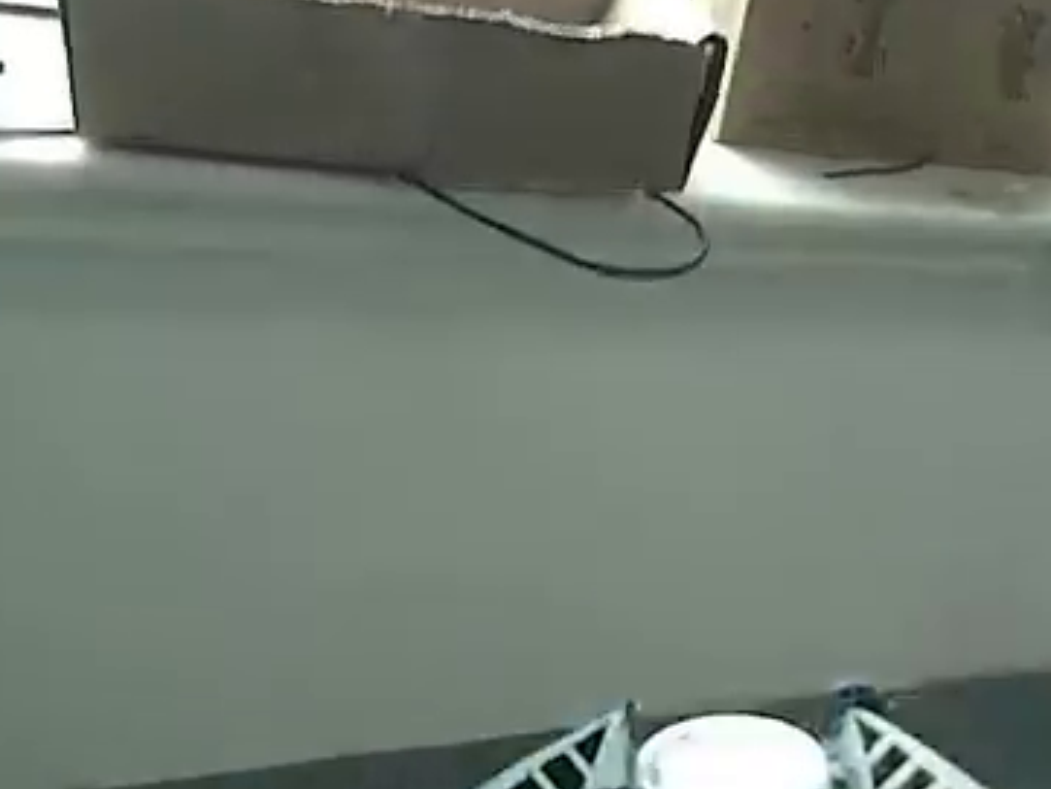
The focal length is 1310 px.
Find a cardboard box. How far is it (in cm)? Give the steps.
Pixel: (356, 56)
Endpoints: (65, 28), (714, 92)
Apparent size = √((714 − 65)² + (92 − 28)²) = 652 px
Real size ≈ 19.2 cm
Distance = focal length × real size / apparent size = 1310 × 19.2 / 652 = 38.6 cm
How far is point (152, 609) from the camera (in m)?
0.491
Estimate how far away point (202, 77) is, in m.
0.386
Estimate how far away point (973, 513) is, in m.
0.644
